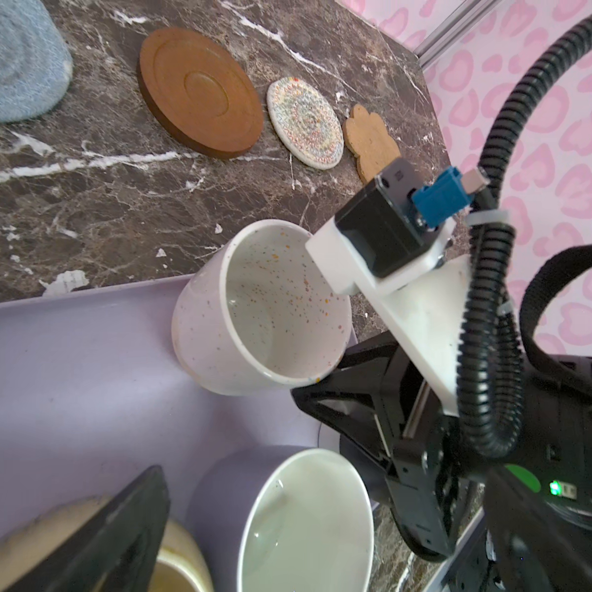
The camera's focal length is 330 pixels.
| the orange coaster at [199, 91] depth along approach from the fingertips | 27.5 centimeters. |
| claw alignment to the orange coaster at [199, 91] | Left by 10.4 centimeters and up by 10.7 centimeters. |
| the speckled mug offset from gripper (L/R) | Left by 4.0 centimeters. |
